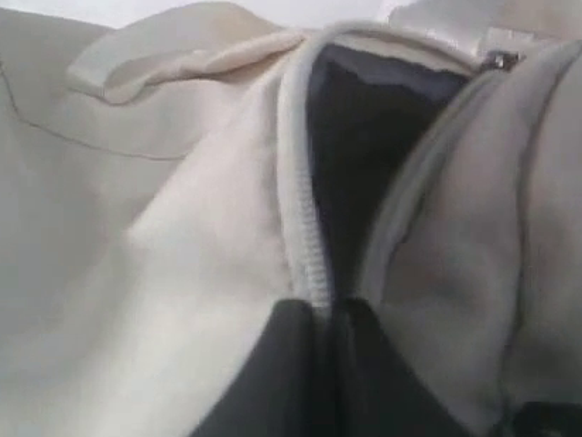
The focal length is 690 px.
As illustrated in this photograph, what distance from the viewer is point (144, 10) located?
2.287ft

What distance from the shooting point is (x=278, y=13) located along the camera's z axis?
1.855ft

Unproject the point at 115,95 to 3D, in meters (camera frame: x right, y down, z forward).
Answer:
(-0.101, -0.070, 0.399)

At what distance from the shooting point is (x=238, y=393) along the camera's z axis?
0.292ft

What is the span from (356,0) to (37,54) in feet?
0.779

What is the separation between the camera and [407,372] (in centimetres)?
9.2

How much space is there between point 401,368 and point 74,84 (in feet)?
1.186

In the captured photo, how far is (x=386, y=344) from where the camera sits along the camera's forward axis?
0.328 feet

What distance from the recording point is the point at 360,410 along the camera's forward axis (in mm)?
84

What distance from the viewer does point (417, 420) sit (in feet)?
0.265

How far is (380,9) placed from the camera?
1.643 ft

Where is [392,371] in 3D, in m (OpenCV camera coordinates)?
(0.013, 0.020, 0.092)

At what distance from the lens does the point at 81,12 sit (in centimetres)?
78.0

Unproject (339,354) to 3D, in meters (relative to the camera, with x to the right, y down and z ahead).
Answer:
(0.007, 0.019, 0.098)
